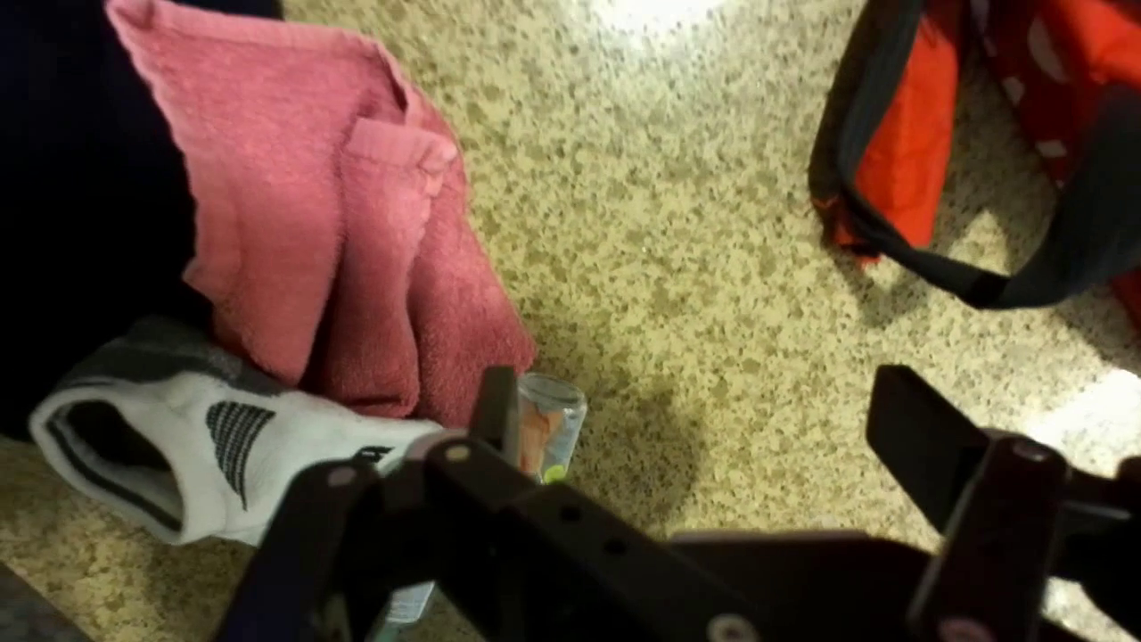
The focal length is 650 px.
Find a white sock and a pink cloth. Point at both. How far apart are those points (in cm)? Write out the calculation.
White sock: pixel (180, 438), depth ≈ 21.1 cm
Pink cloth: pixel (339, 268), depth ≈ 25.2 cm
Gap across the image ≈ 6.8 cm
Depth gap = 25.2 - 21.1 = 4.1 cm
Total distance = √(gap across the image² + depth gap²) = √(6.8² + 4.1²) = 7.9 cm
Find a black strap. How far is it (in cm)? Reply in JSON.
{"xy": [1091, 243], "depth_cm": 21.2}
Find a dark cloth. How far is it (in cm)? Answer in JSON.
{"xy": [93, 175], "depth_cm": 22.3}
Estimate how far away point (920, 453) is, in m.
0.138
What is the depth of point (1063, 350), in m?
0.320
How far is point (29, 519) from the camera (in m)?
0.315
